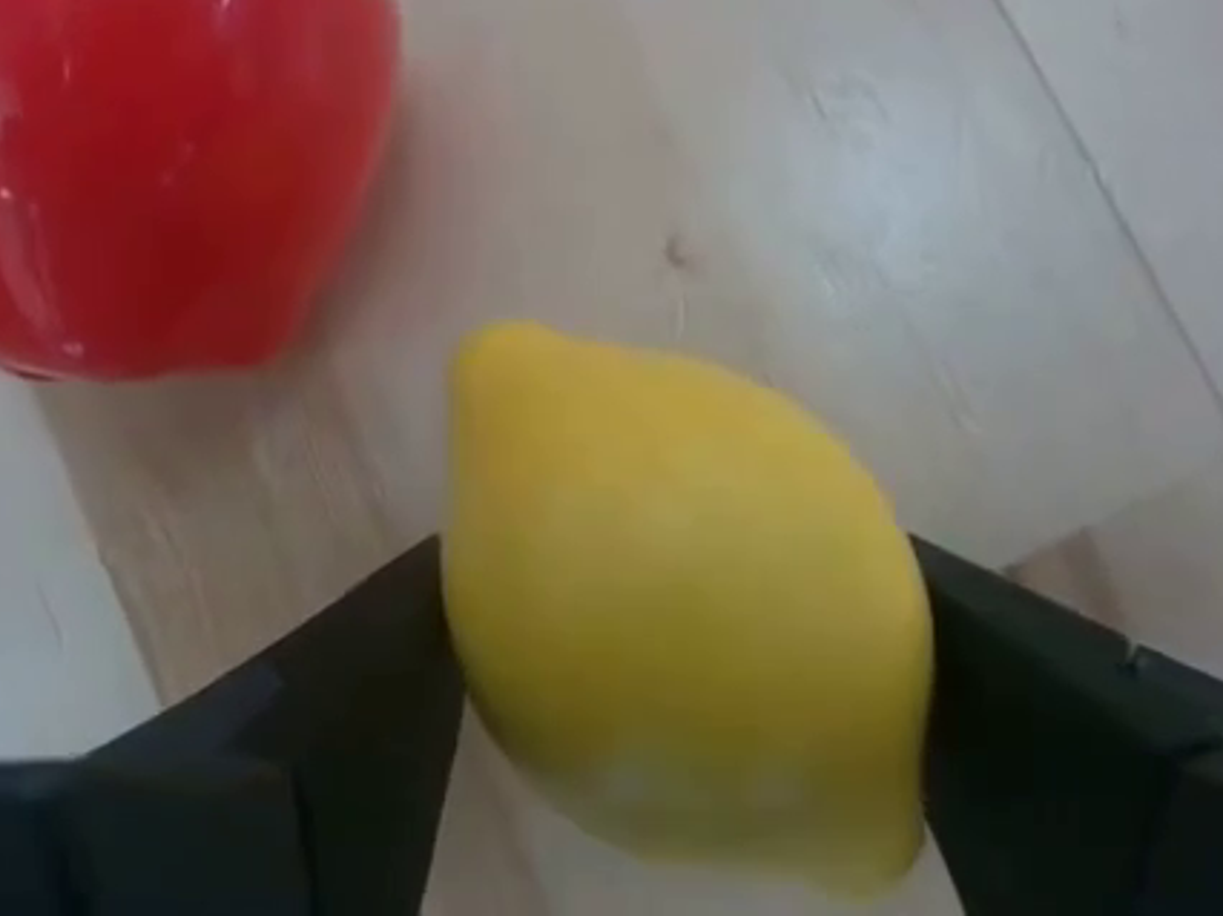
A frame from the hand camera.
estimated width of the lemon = 4 cm
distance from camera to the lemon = 7 cm
